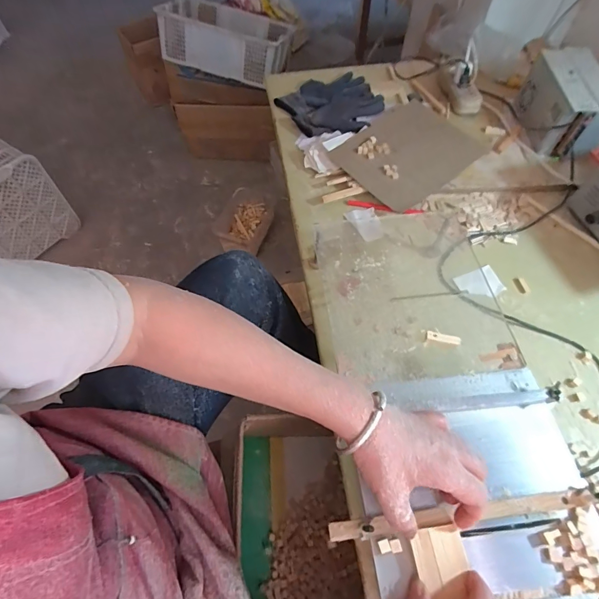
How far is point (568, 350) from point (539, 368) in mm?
63

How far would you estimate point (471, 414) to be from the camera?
16.88 inches

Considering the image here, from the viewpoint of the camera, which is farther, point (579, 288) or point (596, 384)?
point (579, 288)

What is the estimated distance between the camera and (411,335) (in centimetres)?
46.9

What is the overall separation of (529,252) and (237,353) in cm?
57.5

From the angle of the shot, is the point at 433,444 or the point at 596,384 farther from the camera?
the point at 596,384

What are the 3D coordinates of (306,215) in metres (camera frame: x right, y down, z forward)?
(0.012, -0.156, 0.673)

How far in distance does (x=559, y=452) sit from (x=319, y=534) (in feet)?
1.44

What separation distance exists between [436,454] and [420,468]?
1.9cm

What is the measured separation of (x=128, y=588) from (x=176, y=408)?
180 millimetres

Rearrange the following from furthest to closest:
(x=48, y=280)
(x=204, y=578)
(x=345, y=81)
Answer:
1. (x=345, y=81)
2. (x=204, y=578)
3. (x=48, y=280)

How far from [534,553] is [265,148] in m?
1.46

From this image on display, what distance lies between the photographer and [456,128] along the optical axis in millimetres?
777

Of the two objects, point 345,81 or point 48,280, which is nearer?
point 48,280

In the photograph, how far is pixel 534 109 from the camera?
76.0 cm

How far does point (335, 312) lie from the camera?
1.608 feet

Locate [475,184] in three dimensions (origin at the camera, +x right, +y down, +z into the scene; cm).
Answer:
(33.2, -22.1, 70.5)

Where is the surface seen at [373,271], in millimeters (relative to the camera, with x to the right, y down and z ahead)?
(102, -40, 517)

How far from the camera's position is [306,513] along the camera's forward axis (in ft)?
2.28

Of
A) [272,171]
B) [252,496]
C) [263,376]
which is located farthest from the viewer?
[272,171]

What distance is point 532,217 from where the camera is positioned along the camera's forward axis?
684 millimetres

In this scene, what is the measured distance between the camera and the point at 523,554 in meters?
0.37

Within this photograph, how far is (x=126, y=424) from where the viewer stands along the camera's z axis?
433 mm
